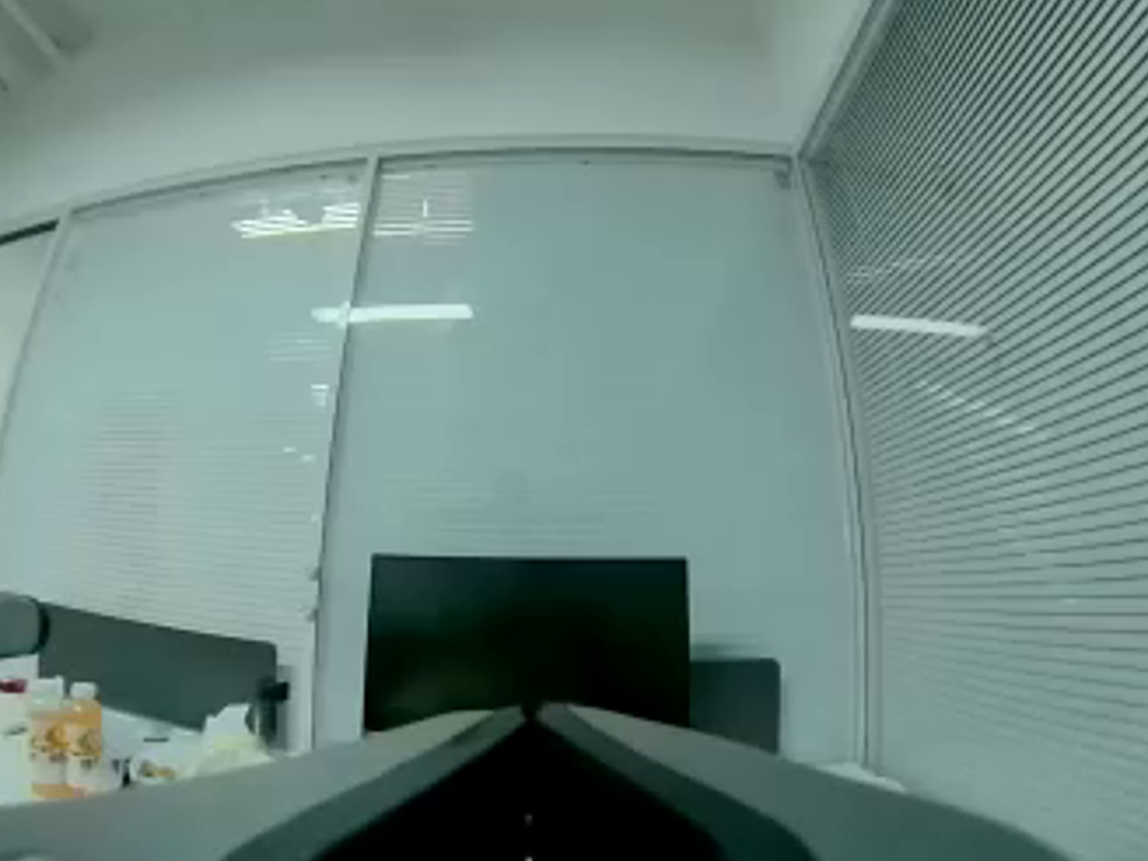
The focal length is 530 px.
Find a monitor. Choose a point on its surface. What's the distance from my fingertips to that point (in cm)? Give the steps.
Where the fingertips would meet: at (513, 708), depth ~ 10.7 cm
Monitor: at (530, 642), depth ~ 92.3 cm
Forward = object depth - fingertip depth = 92.3 - 10.7 = 81.6 cm
Right of the fingertips ~ -2.2 cm
Down from the fingertips ~ 27.7 cm
Straight-line distance = sqrt(forward**2 + right**2 + down**2) = sqrt(81.6**2 + (-2.2)**2 + 27.7**2) = 86.2 cm
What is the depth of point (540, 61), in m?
1.382
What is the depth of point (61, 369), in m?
1.285
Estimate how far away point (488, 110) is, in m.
1.353
